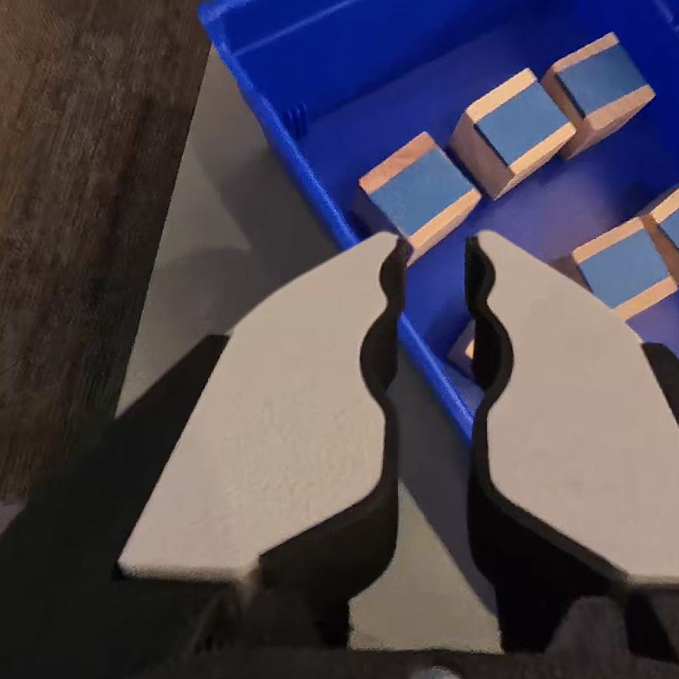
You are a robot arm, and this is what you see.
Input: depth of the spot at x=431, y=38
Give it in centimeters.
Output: around 28.0 centimeters
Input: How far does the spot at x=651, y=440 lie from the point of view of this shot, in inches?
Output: around 2.9 inches
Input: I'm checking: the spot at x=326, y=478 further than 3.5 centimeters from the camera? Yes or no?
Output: yes
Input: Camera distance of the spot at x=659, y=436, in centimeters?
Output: around 7.5 centimeters
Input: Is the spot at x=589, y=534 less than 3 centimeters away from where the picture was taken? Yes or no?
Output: no
